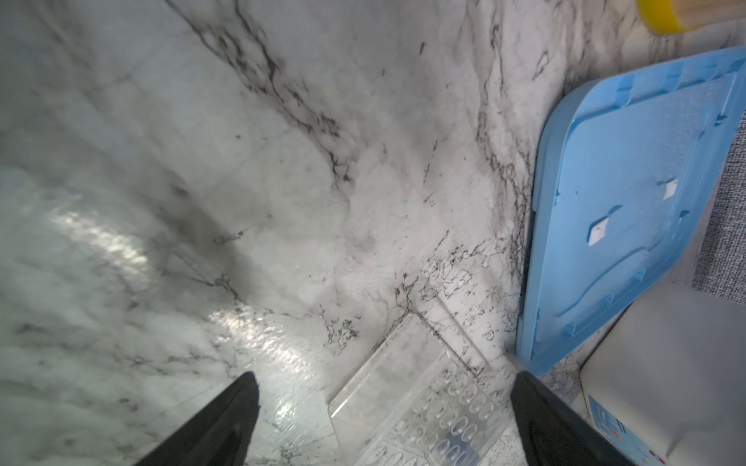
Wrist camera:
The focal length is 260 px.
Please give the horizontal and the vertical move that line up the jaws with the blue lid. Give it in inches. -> right: 8.6 inches / up: 2.5 inches
